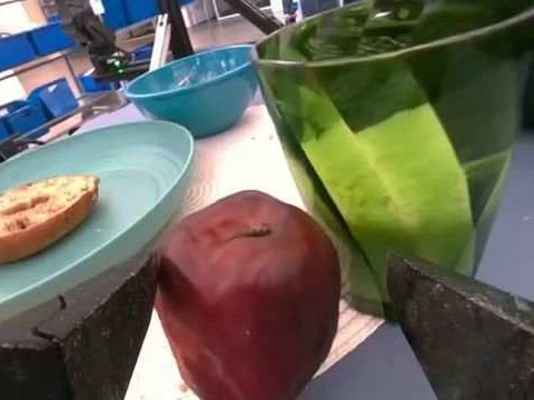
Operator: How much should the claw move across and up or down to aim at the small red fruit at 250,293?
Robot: Left by 0.6 centimeters, down by 0.1 centimeters
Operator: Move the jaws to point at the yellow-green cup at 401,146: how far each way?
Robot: Right by 3.5 centimeters, up by 3.5 centimeters
